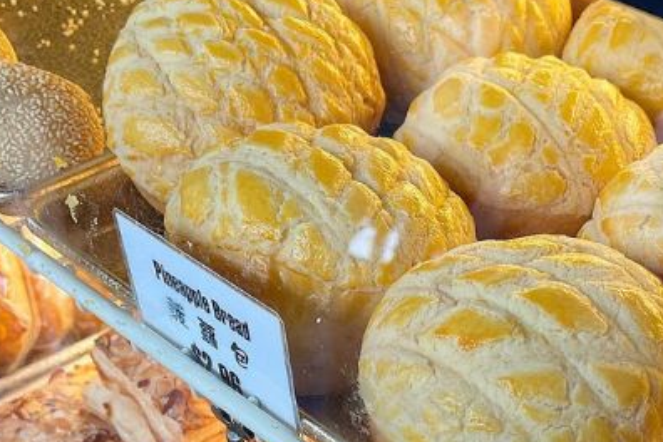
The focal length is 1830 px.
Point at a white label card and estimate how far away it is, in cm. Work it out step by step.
Position in the image: (210, 318)
Opposite edges: (116, 221), (297, 404)
Size in pixels = √((297 − 116)² + (404 − 221)²) = 257 px
Actual size ≈ 9.0 cm
Depth = focal length × actual size / size in pixels = 1830 × 9.0 / 257 = 64.1 cm
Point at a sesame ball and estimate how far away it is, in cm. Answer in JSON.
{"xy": [20, 124], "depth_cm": 75.6}
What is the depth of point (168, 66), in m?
0.70
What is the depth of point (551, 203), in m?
0.68
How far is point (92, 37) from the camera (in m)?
0.85
